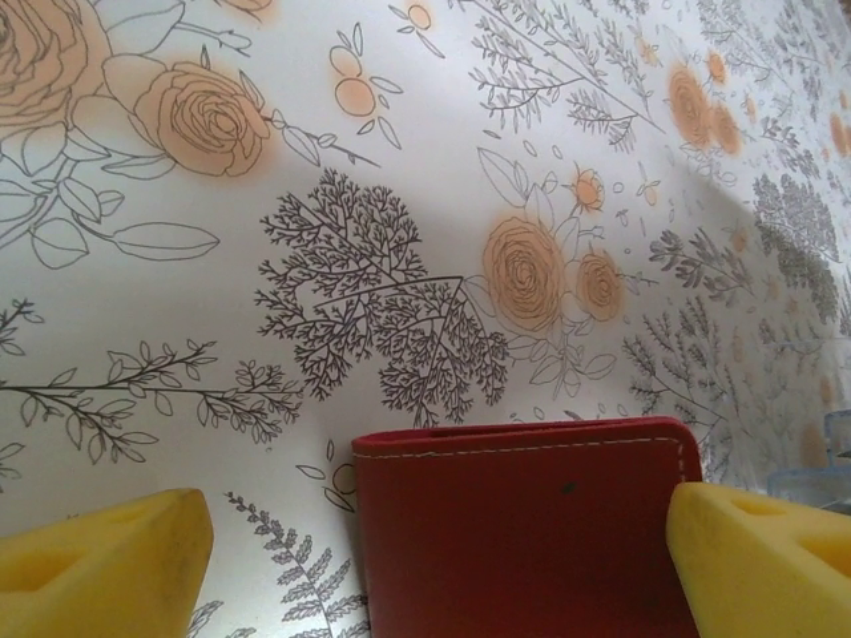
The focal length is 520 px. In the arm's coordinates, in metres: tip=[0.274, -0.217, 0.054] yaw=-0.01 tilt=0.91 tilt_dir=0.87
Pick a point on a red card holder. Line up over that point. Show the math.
Red card holder: pixel (503, 531)
Going straight down, the gripper lands at: (350, 492)
Error right in the picture ~ 0.020 m
Error up in the picture ~ -0.007 m
Picture right, in the arm's axes = (cos(yaw), sin(yaw)) = (cos(-0.01), sin(-0.01)) = (1.000, -0.010)
Picture up, in the arm's axes = (-sin(yaw), cos(yaw)) = (0.010, 1.000)
Move = error right * picture right + error up * picture up = 0.020 * (1.000, -0.010) + (-0.007) * (0.010, 1.000) = (0.020, -0.007) m
Target = tip + move = (0.274, -0.217) + (0.020, -0.007) = (0.294, -0.224) m
Length of the move = sqrt(0.020**2 + (-0.007)**2) = 0.021 m
Lined up before moving (within 0.02 m)? 0.021 >= 0.02, so no
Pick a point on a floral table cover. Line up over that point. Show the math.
Floral table cover: pixel (302, 226)
Going straight down, the gripper lands at: (350, 492)
Error right in the picture ~ -0.012 m
Error up in the picture ~ 0.064 m
Picture right, in the arm's axes = (cos(yaw), sin(yaw)) = (cos(-0.01), sin(-0.01)) = (1.000, -0.010)
Picture up, in the arm's axes = (-sin(yaw), cos(yaw)) = (0.010, 1.000)
Move = error right * picture right + error up * picture up = -0.012 * (1.000, -0.010) + 0.064 * (0.010, 1.000) = (-0.011, 0.064) m
Target = tip + move = (0.274, -0.217) + (-0.011, 0.064) = (0.263, -0.153) m
Length of the move = sqrt((-0.011)**2 + 0.064**2) = 0.065 m
Lined up before moving (within 0.02 m)? 0.065 >= 0.02, so no
